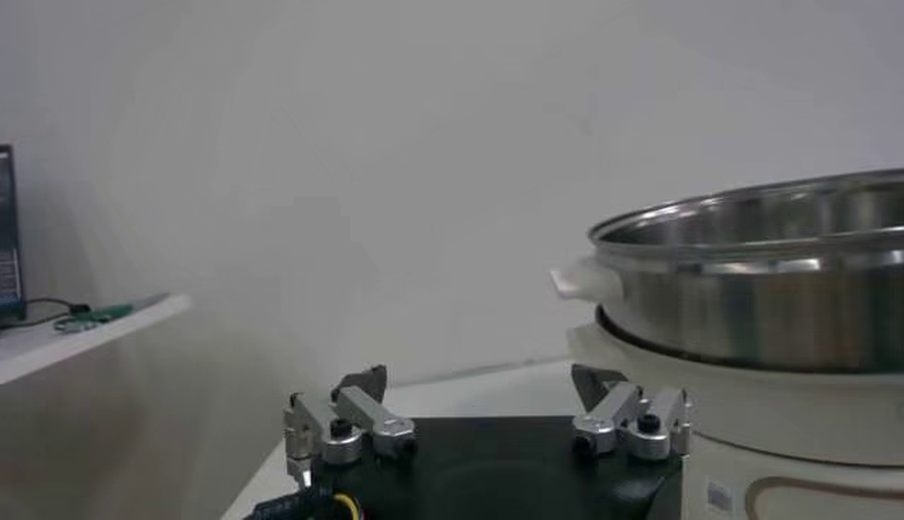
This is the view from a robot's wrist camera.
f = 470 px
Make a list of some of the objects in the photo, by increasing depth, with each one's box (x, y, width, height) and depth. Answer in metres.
- stainless steel steamer pot: [552, 170, 352, 203], 0.237 m
- white electric cooker: [552, 171, 352, 349], 0.247 m
- black monitor: [0, 144, 24, 174], 0.636 m

